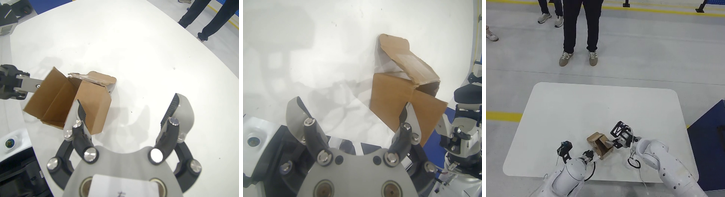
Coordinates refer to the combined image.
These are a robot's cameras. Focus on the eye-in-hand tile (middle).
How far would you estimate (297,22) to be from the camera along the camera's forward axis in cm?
9.1

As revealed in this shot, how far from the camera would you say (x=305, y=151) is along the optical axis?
7.6cm

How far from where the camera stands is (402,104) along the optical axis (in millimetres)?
129

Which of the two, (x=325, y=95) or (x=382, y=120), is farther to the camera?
(x=382, y=120)

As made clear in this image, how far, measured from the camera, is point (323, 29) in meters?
0.105

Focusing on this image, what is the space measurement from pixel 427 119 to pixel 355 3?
175mm

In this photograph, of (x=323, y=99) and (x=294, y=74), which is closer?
(x=294, y=74)

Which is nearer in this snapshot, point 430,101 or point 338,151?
point 338,151

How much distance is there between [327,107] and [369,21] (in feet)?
0.488

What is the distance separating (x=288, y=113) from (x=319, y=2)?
0.411 feet

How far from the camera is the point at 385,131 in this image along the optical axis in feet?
0.932

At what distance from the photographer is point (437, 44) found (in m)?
0.221

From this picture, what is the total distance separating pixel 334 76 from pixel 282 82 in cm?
6.6

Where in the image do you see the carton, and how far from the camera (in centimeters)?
(392, 93), 13.9 centimeters

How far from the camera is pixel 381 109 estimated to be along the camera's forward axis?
0.168 metres

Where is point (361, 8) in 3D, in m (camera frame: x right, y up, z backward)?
(0.002, 0.120, -0.112)

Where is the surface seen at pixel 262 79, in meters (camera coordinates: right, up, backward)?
(-0.113, 0.022, -0.097)

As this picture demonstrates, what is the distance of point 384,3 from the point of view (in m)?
0.122
